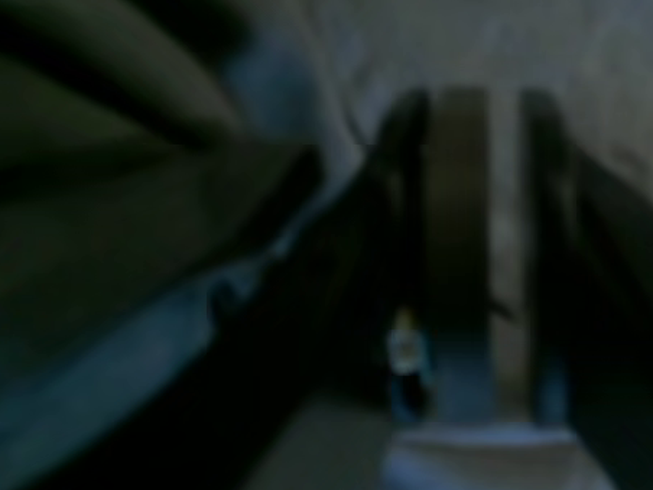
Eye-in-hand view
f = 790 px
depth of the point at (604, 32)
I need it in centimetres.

16.5 centimetres

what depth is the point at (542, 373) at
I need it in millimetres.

95 millimetres

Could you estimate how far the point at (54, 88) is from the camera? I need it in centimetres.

12.3 centimetres

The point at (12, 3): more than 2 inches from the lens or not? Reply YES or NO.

YES

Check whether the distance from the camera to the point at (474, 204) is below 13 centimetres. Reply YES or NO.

YES

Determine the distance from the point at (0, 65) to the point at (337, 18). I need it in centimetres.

5.2 centimetres

